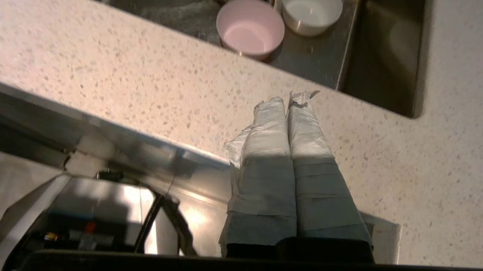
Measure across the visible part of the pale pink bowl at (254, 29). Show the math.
Actual size ≈ 12.6 cm
Edge pixels: (219, 11), (280, 42)
Size in the image = √((280 - 219)² + (42 - 11)²) = 68 px
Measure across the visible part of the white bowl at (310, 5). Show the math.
Actual size ≈ 12.1 cm
Edge pixels: (282, 5), (342, 5)
Size in the image = 342 - 282 = 60 px
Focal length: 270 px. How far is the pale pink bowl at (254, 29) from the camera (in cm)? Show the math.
Distance = focal length × actual size / size in the image = 270 × 12.6 / 68 = 50.0 cm
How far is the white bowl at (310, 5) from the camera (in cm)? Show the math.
Distance = focal length × actual size / size in the image = 270 × 12.1 / 60 = 54.5 cm
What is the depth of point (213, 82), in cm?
23.1
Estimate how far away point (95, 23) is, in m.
0.231
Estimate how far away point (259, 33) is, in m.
0.518
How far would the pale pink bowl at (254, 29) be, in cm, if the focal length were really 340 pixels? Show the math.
Distance = focal length × actual size / size in the image = 340 × 12.6 / 68 = 63.0 cm
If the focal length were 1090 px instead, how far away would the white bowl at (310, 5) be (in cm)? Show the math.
Distance = focal length × actual size / size in the image = 1090 × 12.1 / 60 = 219.8 cm
